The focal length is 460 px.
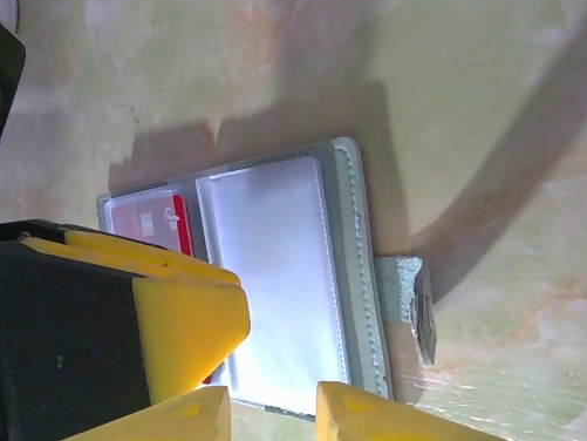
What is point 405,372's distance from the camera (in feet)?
0.509

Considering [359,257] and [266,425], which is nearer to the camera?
[359,257]

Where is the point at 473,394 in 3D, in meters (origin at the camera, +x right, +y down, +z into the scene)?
(0.056, 0.054, 0.143)

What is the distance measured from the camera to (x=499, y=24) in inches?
4.99

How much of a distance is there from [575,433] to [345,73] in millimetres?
126

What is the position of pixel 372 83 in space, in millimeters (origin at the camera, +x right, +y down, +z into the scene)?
(25, -44, 150)

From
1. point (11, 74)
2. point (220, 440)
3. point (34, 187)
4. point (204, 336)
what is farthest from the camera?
point (34, 187)

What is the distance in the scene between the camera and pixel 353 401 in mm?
80

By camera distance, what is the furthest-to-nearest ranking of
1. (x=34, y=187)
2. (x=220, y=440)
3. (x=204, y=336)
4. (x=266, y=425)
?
(x=34, y=187) > (x=266, y=425) > (x=204, y=336) > (x=220, y=440)

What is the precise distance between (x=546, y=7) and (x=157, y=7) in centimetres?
15.8

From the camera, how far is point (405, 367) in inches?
6.10

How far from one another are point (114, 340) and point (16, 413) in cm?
2.8

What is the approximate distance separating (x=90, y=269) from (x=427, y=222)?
3.89 inches

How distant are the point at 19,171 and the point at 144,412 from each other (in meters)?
0.296

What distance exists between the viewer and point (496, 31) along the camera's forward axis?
0.128 metres

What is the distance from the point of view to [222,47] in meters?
0.186

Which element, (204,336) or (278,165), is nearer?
(204,336)

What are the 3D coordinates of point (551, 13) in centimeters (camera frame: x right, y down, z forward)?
(6.5, -5.3, 12.0)

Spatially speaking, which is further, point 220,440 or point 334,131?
point 334,131

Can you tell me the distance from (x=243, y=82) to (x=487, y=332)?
0.411 ft

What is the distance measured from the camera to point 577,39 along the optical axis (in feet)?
0.386

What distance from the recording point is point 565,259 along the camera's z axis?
0.125 m

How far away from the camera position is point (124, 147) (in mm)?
232
